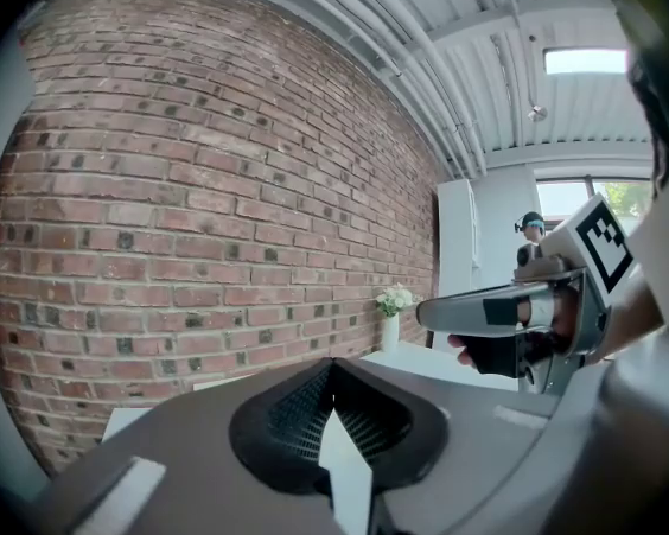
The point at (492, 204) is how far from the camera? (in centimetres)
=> 191.1
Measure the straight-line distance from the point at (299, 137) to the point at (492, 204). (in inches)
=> 106.1
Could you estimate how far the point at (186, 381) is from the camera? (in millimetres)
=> 332
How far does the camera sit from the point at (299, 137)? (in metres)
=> 0.553
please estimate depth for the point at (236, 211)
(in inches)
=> 17.1
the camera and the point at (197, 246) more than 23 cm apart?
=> yes
